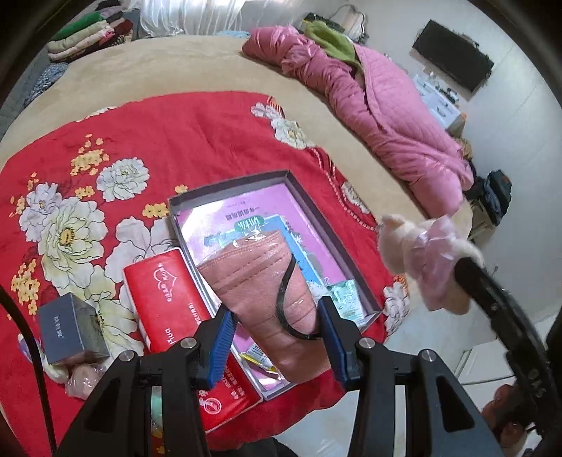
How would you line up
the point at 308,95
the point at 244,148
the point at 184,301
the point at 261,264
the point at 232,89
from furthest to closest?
1. the point at 308,95
2. the point at 232,89
3. the point at 244,148
4. the point at 184,301
5. the point at 261,264

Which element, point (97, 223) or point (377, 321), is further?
point (377, 321)

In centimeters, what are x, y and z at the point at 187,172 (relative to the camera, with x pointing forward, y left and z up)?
(35.5, 16.7, 13.5)

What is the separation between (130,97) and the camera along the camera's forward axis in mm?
406

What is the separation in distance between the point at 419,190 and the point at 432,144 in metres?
0.26

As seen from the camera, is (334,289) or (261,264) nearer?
(261,264)

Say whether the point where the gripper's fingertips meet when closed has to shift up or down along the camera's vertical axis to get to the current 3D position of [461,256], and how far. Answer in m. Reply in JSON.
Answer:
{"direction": "up", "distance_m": 0.028}

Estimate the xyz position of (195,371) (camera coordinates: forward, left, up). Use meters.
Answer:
(0.066, 0.031, -0.046)

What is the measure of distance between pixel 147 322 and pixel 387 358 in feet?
0.62

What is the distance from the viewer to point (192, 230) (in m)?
0.30

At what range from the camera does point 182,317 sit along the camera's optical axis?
7.01 inches

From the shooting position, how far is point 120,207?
11.11 inches

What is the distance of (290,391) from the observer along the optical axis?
9.67 inches

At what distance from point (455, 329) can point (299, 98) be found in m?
1.73

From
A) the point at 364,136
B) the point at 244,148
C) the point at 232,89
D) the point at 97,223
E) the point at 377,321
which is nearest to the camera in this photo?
the point at 97,223

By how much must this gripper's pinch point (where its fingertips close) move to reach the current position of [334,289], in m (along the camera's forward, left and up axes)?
(0.176, -0.082, -0.030)

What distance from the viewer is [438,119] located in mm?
1248

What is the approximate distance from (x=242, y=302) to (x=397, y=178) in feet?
2.20

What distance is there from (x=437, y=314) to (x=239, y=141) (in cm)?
145.7

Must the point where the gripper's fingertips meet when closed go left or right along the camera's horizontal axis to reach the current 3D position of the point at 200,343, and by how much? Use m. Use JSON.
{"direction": "left", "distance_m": 0.032}

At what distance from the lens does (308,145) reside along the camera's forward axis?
494 mm

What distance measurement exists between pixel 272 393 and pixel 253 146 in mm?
441

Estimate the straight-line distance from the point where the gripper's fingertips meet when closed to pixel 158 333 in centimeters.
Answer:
12.2

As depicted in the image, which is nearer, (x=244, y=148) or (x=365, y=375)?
(x=365, y=375)

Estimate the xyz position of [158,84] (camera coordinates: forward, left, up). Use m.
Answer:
(0.468, 0.388, 0.521)

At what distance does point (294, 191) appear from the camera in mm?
396

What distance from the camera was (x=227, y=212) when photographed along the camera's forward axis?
1.105 ft
